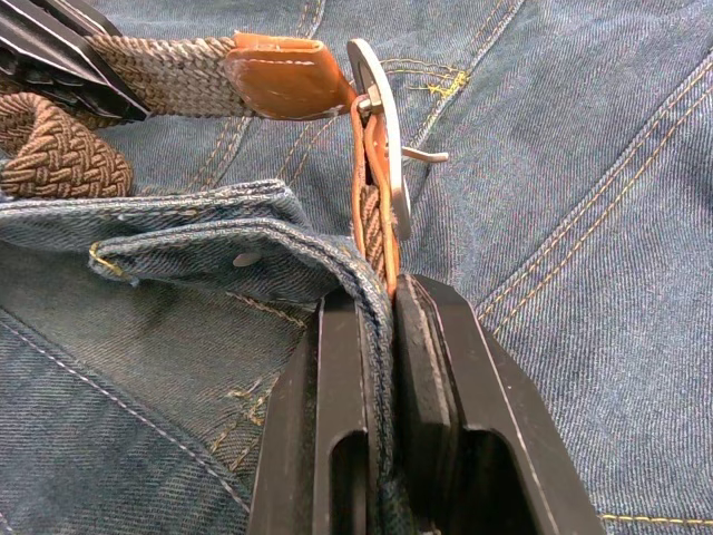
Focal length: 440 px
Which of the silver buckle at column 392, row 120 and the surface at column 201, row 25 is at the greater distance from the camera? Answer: The surface at column 201, row 25
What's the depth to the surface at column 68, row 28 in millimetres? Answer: 144 mm
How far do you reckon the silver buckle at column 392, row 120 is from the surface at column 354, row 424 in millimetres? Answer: 67 mm
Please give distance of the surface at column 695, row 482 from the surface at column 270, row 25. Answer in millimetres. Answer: 247 mm
